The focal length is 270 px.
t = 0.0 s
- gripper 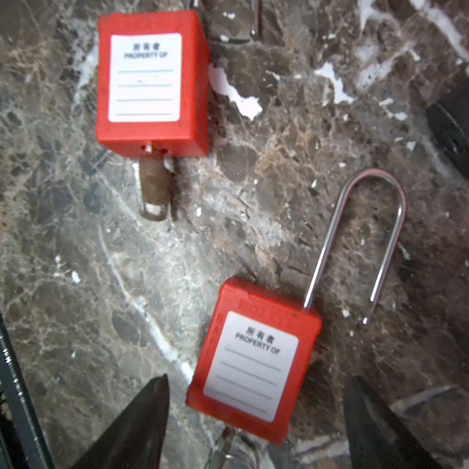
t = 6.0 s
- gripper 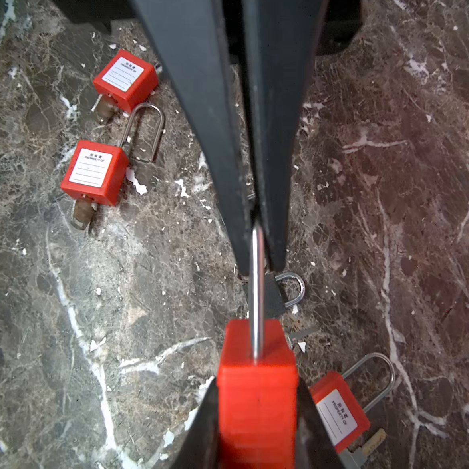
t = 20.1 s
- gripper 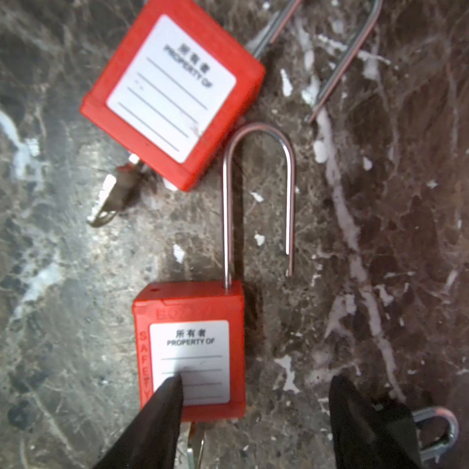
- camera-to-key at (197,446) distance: 11.5 centimetres.
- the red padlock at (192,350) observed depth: 9.5 centimetres.
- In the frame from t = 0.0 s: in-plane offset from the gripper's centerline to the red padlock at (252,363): Right: 0.0 centimetres; up: 0.5 centimetres.
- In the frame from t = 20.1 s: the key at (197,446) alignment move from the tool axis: Left: 2.3 centimetres; down: 3.9 centimetres.
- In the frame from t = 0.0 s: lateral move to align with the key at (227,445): Left: 1.1 centimetres.
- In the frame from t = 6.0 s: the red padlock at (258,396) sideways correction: Right: 0.2 centimetres.
